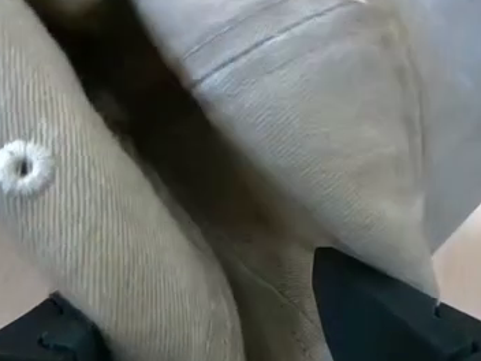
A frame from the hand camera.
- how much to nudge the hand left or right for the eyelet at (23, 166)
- left 3.6 centimeters
